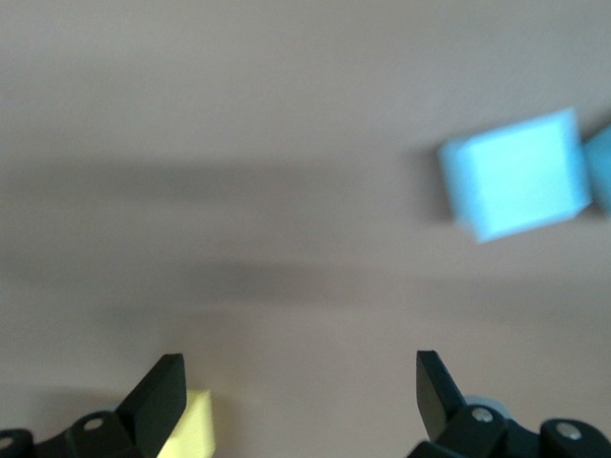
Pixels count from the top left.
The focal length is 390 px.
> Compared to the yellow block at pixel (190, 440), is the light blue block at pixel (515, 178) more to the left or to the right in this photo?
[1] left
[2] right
2
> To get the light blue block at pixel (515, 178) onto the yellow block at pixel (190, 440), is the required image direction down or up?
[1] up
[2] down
2
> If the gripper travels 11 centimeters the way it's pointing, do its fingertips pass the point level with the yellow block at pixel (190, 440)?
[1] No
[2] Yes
1
